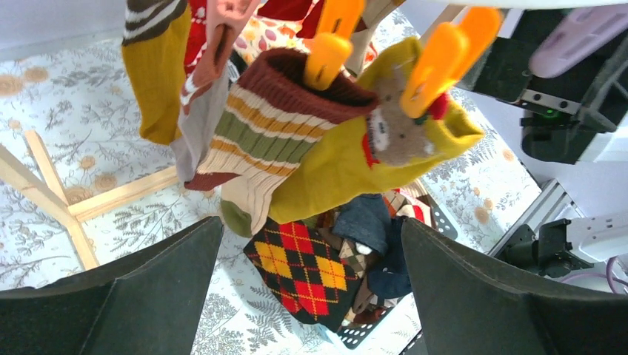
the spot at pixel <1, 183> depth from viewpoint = 16 inches.
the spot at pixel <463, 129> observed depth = 6 inches.
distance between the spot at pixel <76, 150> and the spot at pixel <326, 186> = 16 inches.
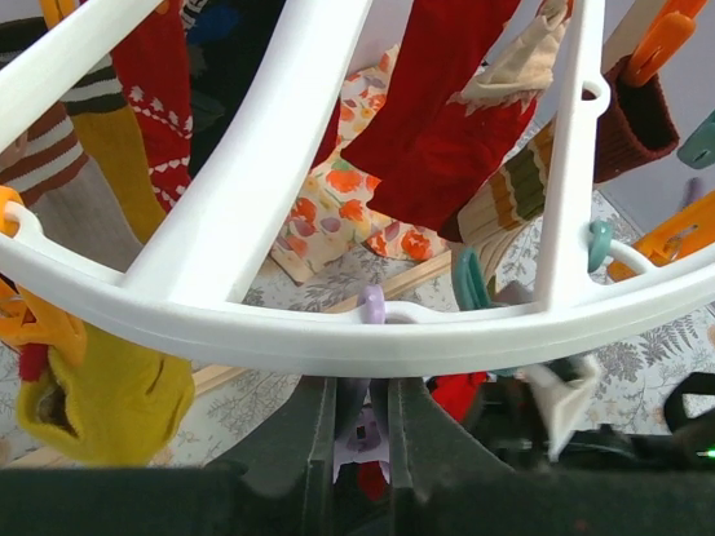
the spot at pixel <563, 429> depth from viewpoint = 10 inches.
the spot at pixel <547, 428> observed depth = 10 inches.
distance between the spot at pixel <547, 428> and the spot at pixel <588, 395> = 1 inch.
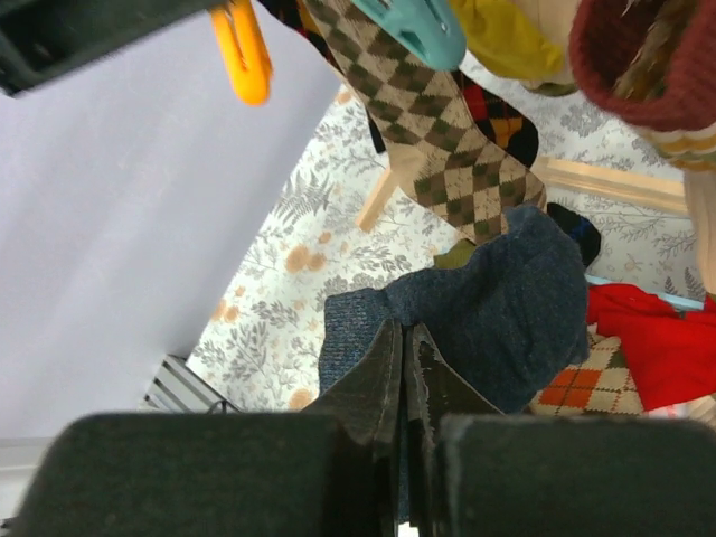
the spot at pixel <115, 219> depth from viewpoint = 28 inches.
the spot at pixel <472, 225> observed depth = 15 inches.
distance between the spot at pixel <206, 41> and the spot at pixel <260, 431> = 32 inches.
